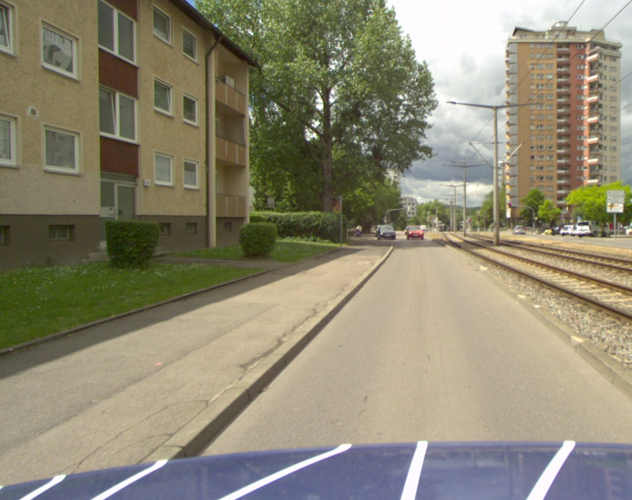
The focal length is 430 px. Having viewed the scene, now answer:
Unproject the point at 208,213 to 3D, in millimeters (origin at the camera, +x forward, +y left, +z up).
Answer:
(21482, 4471, 1700)

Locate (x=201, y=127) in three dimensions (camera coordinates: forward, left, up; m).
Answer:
(20.87, 4.71, 5.45)

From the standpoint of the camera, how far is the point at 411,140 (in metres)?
30.5

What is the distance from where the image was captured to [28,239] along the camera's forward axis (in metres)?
13.3

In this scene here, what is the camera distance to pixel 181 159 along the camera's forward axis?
64.0 ft

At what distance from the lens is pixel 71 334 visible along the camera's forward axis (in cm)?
694

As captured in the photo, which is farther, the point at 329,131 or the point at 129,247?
the point at 329,131

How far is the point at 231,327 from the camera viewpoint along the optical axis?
721 centimetres

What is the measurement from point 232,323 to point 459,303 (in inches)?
168

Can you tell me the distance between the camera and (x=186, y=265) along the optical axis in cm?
1565

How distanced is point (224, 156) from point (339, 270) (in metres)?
10.7

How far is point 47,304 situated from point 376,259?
11744 mm

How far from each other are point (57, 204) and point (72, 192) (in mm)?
616

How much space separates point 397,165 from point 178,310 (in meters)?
30.0

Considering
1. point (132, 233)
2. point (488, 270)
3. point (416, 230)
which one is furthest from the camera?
point (416, 230)

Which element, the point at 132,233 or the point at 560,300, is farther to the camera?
the point at 132,233

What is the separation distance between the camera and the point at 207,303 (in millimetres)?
9299

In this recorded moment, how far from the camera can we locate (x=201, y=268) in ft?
46.3

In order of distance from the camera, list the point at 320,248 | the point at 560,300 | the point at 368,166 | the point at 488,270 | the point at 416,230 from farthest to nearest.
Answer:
the point at 416,230 → the point at 368,166 → the point at 320,248 → the point at 488,270 → the point at 560,300

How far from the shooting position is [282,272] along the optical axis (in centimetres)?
1438

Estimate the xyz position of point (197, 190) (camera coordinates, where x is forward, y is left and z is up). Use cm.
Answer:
(2085, 481, 266)

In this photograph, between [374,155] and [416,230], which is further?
[416,230]

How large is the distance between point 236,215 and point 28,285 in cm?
1356
